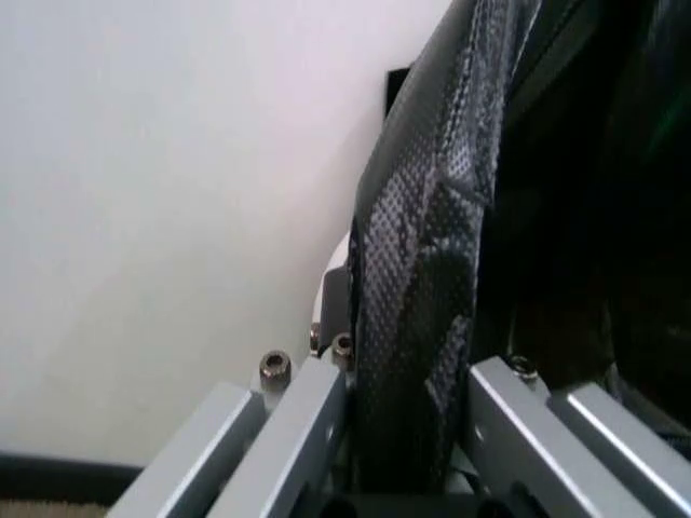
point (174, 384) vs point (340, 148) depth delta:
0.054 m.
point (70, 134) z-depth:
0.290 m.
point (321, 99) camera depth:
0.320 m.
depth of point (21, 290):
0.325 m.
